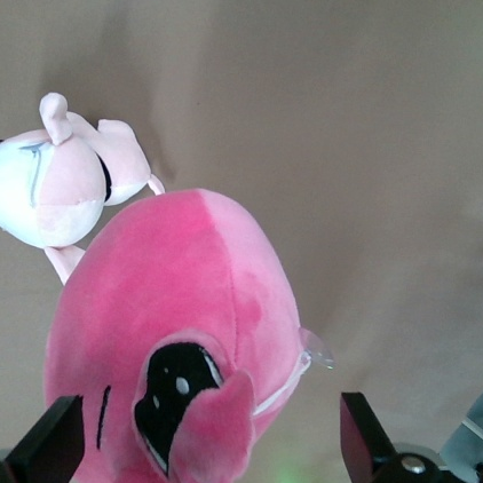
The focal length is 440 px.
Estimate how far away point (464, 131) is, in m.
0.57
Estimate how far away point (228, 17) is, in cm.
47.6
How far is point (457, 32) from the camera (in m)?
0.52
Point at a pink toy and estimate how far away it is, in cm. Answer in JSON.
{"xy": [177, 338], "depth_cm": 14.7}
